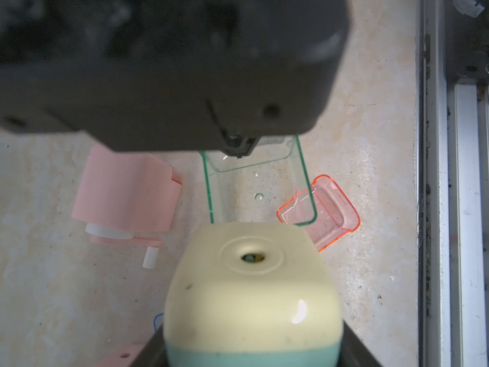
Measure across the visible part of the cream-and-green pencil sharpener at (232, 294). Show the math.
Physical span ≈ 4.6 cm
Edges: (168, 294), (337, 294)
Span in pixels = 337 - 168 = 169 px
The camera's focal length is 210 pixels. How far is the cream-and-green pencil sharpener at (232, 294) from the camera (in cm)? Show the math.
Depth = focal length × physical span / span in pixels = 210 × 4.6 / 169 = 5.7 cm
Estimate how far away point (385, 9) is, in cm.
25.8
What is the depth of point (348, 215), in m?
0.216
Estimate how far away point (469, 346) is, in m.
0.188
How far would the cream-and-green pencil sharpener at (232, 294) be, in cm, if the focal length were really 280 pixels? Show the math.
Depth = focal length × physical span / span in pixels = 280 × 4.6 / 169 = 7.6 cm
